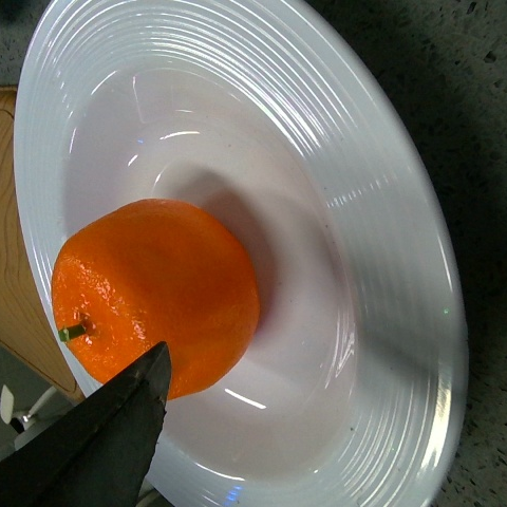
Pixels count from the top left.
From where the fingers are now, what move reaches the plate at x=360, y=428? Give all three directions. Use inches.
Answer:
0.4 to the right; 1.3 down; 0.2 forward
